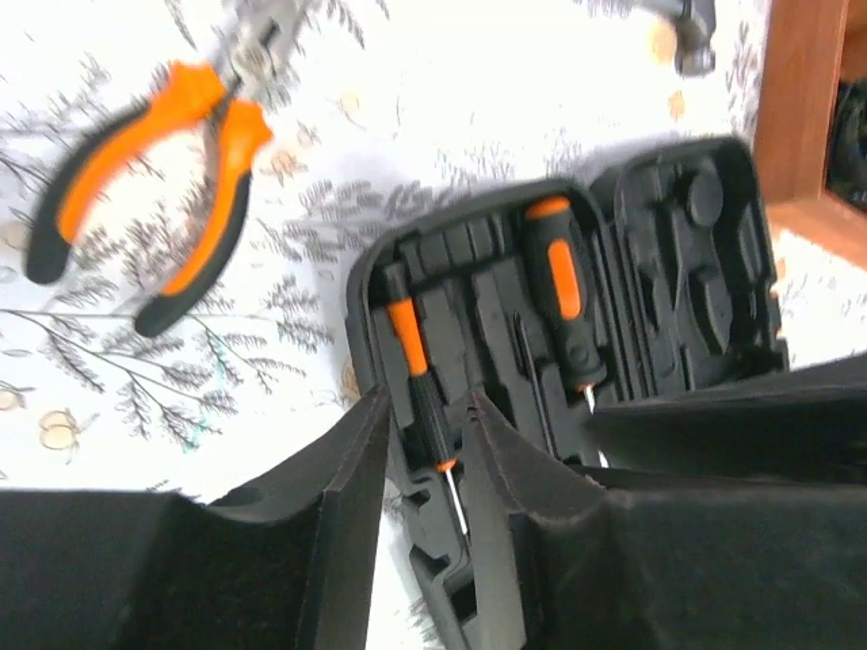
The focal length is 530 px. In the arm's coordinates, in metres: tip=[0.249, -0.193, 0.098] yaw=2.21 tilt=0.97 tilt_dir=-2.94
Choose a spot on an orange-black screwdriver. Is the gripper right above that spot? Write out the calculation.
Orange-black screwdriver: pixel (428, 412)
Where the gripper would land: (315, 369)
Offset right in the image: about 0.040 m
Offset up in the image: about -0.018 m
Image right, in the arm's axes = (cos(yaw), sin(yaw)) = (cos(2.21), sin(2.21)) = (-0.597, 0.803)
Image up, in the arm's axes = (-sin(yaw), cos(yaw)) = (-0.803, -0.597)
Move = offset right * image right + offset up * image up = 0.040 * (-0.597, 0.803) + (-0.018) * (-0.803, -0.597) = (-0.009, 0.043) m
Goal = tip + move = (0.249, -0.193) + (-0.009, 0.043) = (0.240, -0.150) m
Distance to move = sqrt((-0.009)^2 + 0.043^2) = 0.044 m
Lined up (within 0.02 m)? 0.044 >= 0.02, so no
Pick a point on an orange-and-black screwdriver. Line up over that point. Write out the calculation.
Orange-and-black screwdriver: pixel (561, 285)
Where the gripper would land: (315, 369)
Offset right in the image: about 0.110 m
Offset up in the image: about 0.038 m
Image right, in the arm's axes = (cos(yaw), sin(yaw)) = (cos(2.21), sin(2.21)) = (-0.597, 0.803)
Image up, in the arm's axes = (-sin(yaw), cos(yaw)) = (-0.803, -0.597)
Move = offset right * image right + offset up * image up = 0.110 * (-0.597, 0.803) + 0.038 * (-0.803, -0.597) = (-0.096, 0.066) m
Goal = tip + move = (0.249, -0.193) + (-0.096, 0.066) = (0.153, -0.127) m
Distance to move = sqrt((-0.096)^2 + 0.066^2) = 0.116 m
Lined up before moving (within 0.02 m)? 0.116 >= 0.02, so no
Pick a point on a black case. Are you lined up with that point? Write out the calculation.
Black case: pixel (684, 310)
Where the gripper would land: (315, 369)
Offset right in the image: about 0.244 m
Offset up in the image: about 0.027 m
Image right, in the arm's axes = (cos(yaw), sin(yaw)) = (cos(2.21), sin(2.21)) = (-0.597, 0.803)
Image up, in the arm's axes = (-sin(yaw), cos(yaw)) = (-0.803, -0.597)
Move = offset right * image right + offset up * image up = 0.244 * (-0.597, 0.803) + 0.027 * (-0.803, -0.597) = (-0.167, 0.180) m
Goal = tip + move = (0.249, -0.193) + (-0.167, 0.180) = (0.082, -0.013) m
Distance to move = sqrt((-0.167)^2 + 0.180^2) = 0.246 m
Lined up (within 0.02 m)? 0.246 >= 0.02, so no
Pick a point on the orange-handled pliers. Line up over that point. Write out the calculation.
Orange-handled pliers: pixel (218, 88)
Where the gripper would land: (315, 369)
Offset right in the image: about -0.042 m
Offset up in the image: about 0.105 m
Image right, in the arm's axes = (cos(yaw), sin(yaw)) = (cos(2.21), sin(2.21)) = (-0.597, 0.803)
Image up, in the arm's axes = (-sin(yaw), cos(yaw)) = (-0.803, -0.597)
Move = offset right * image right + offset up * image up = -0.042 * (-0.597, 0.803) + 0.105 * (-0.803, -0.597) = (-0.059, -0.096) m
Goal = tip + move = (0.249, -0.193) + (-0.059, -0.096) = (0.190, -0.289) m
Distance to move = sqrt((-0.059)^2 + (-0.096)^2) = 0.113 m
Lined up before moving (within 0.02 m)? 0.113 >= 0.02, so no
